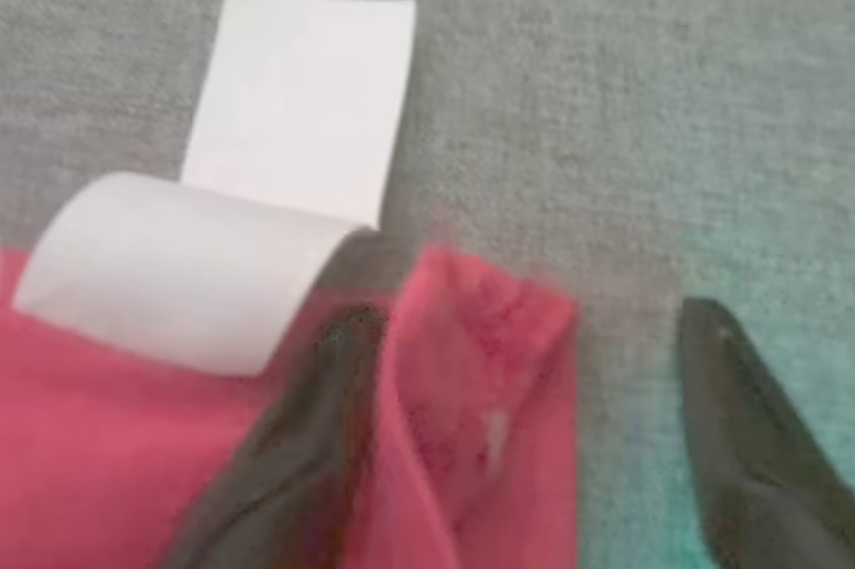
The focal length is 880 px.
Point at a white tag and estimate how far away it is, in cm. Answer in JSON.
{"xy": [176, 265], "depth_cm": 9.6}
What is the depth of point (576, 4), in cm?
12.4
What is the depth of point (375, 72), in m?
0.112
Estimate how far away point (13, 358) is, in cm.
9.5
